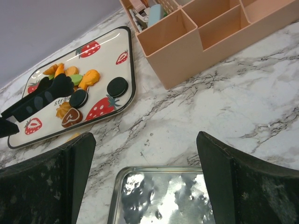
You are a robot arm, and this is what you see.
<question>Between the silver tin near (122, 173) and the black round cookie near (78, 98), which lies closer to the gripper fingers?</question>
<answer>silver tin</answer>
